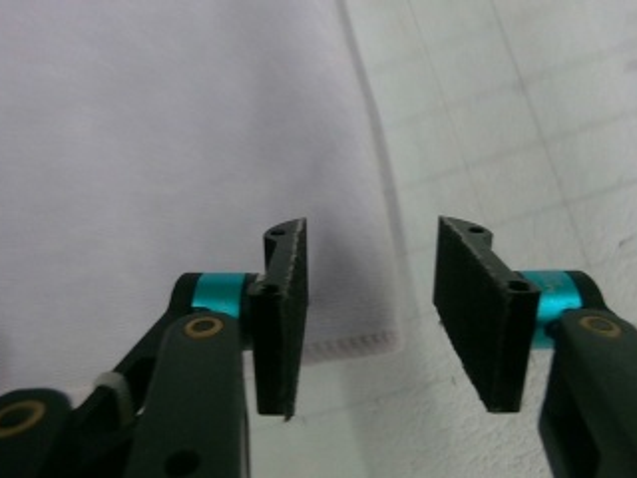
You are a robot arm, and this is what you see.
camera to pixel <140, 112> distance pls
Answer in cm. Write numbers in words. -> Fifteen centimetres.
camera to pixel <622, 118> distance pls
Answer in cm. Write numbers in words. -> Thirteen centimetres.
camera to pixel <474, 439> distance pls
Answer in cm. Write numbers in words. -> Thirteen centimetres.
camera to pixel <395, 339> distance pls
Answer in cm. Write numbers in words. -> Thirteen centimetres.
